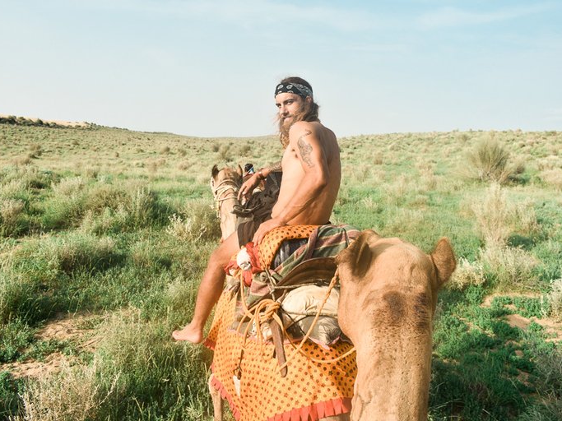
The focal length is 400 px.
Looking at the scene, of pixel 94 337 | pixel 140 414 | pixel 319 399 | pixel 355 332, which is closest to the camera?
pixel 355 332

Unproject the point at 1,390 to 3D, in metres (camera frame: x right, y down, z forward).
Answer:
(-2.45, 1.58, 3.56)

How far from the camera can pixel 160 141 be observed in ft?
196

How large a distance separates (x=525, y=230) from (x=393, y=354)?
9527 mm

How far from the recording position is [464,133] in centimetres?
4217

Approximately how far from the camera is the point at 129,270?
6270 mm

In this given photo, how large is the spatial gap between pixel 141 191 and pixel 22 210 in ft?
8.37

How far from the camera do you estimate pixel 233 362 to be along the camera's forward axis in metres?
2.27

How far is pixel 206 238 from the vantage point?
854 centimetres

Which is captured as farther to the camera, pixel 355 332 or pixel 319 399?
pixel 319 399

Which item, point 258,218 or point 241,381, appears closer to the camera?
point 241,381

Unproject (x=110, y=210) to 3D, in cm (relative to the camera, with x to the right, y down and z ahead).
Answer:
(-392, 1, 932)

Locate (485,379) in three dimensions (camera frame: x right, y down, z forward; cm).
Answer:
(211, 175, 405)

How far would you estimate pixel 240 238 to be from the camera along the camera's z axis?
9.03ft

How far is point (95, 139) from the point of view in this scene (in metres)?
55.4

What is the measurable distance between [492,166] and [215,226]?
13.7 metres

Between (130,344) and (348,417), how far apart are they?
9.71ft

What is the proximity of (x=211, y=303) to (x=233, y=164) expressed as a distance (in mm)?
23630

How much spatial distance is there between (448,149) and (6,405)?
103 feet

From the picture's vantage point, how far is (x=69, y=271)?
6.12 meters

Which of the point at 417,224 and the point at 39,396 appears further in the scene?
the point at 417,224

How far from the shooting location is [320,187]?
262 centimetres

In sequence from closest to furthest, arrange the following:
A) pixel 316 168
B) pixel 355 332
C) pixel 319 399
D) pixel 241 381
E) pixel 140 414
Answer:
pixel 355 332
pixel 319 399
pixel 241 381
pixel 316 168
pixel 140 414
